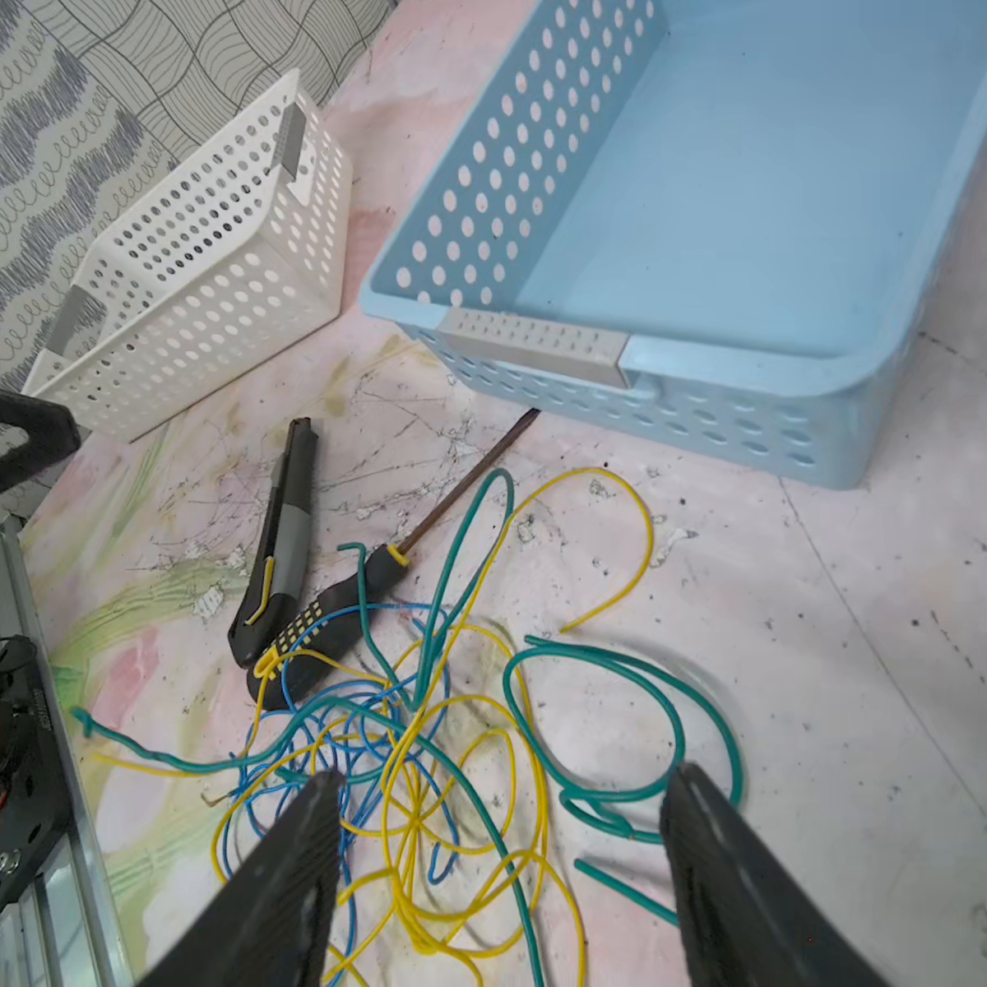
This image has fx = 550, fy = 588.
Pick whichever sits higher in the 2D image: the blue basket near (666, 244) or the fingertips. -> In the 2D image, the blue basket near (666, 244) appears higher than the fingertips.
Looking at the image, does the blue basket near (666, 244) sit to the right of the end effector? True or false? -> True.
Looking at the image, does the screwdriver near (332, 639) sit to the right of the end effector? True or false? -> False.
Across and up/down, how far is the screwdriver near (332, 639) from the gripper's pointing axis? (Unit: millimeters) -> In the gripper's frame, pointing the fingers straight at the screwdriver near (332, 639) calls for a shift of 80mm to the left and 90mm down.
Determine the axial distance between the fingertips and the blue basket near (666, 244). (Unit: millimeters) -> The blue basket near (666, 244) is 239mm ahead.
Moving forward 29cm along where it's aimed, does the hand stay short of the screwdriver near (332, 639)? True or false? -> False.
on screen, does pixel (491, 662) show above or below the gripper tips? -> Pixel (491, 662) appears above the gripper tips in the picture.
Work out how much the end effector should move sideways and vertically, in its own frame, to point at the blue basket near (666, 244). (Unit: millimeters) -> Move the gripper 83mm to the right and 64mm up.
